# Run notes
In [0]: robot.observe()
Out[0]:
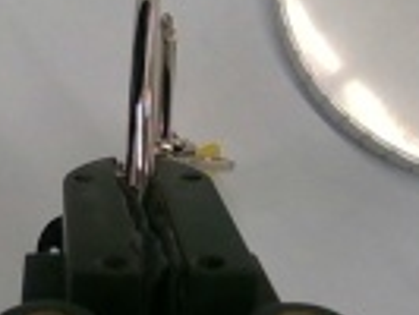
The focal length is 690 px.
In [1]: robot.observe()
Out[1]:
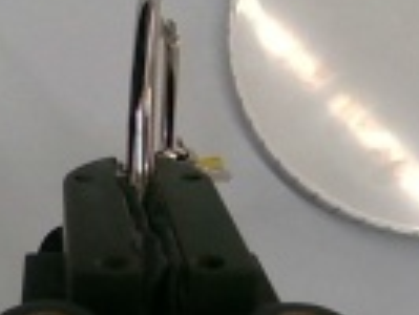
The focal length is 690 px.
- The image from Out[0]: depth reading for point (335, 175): 275 millimeters.
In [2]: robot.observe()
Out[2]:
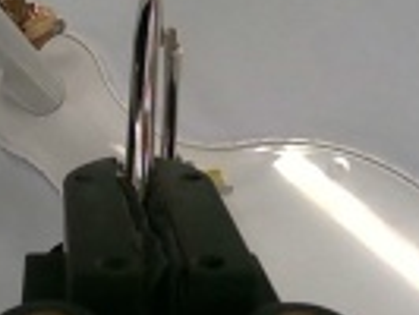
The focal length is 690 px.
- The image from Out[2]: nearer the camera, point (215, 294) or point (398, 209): Point (215, 294).
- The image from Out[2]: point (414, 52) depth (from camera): 300 millimeters.
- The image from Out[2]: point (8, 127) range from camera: 288 millimeters.
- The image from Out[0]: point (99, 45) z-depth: 285 millimeters.
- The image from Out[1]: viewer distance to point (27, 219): 307 millimeters.
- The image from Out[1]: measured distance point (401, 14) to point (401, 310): 120 millimeters.
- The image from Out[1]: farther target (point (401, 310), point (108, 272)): Point (401, 310).
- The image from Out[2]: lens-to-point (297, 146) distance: 292 millimeters.
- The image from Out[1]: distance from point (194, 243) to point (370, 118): 221 millimeters.
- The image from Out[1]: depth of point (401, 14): 299 millimeters.
